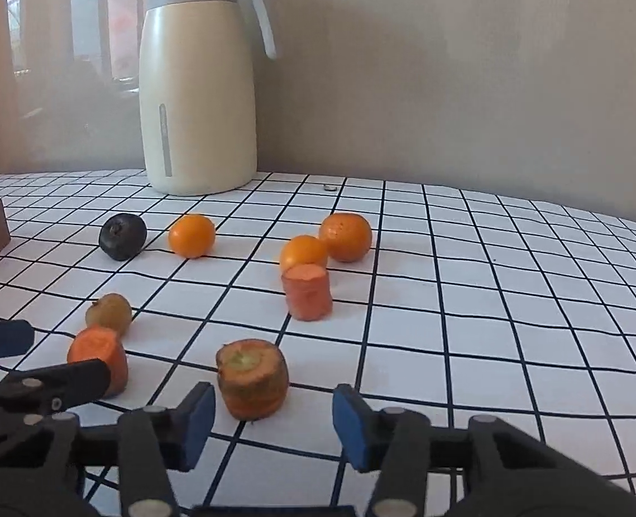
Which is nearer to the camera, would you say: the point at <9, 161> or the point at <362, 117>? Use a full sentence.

Depth-wise, of the point at <9, 161> and the point at <362, 117>, the nearer is the point at <362, 117>.

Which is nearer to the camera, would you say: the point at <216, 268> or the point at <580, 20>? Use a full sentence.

Depth-wise, of the point at <216, 268> and the point at <580, 20>, the nearer is the point at <216, 268>.

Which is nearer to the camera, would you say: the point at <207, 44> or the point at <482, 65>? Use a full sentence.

Depth-wise, of the point at <207, 44> and the point at <482, 65>, the nearer is the point at <207, 44>.

